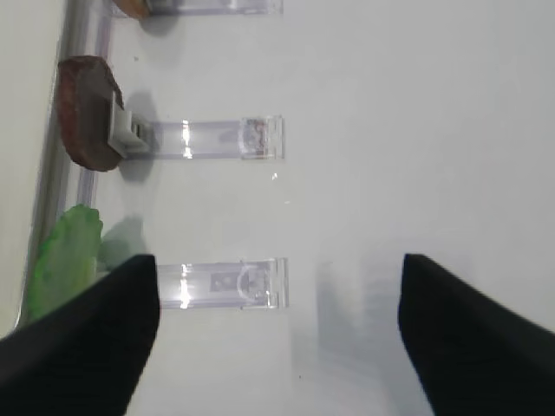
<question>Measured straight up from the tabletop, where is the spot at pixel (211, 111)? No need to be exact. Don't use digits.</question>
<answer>Zero millimetres.</answer>
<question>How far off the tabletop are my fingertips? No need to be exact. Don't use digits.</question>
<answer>Two hundred twenty-six millimetres.</answer>
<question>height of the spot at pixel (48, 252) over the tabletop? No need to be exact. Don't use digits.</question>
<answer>Ninety-seven millimetres.</answer>
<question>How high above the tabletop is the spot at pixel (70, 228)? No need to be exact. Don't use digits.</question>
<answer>Seventy-seven millimetres.</answer>
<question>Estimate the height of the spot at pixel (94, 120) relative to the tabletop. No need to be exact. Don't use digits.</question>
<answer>Sixty-five millimetres.</answer>
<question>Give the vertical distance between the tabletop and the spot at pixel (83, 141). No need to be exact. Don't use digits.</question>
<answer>Seventy-six millimetres.</answer>
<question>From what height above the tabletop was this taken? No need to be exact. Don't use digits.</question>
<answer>Three hundred fifty-one millimetres.</answer>
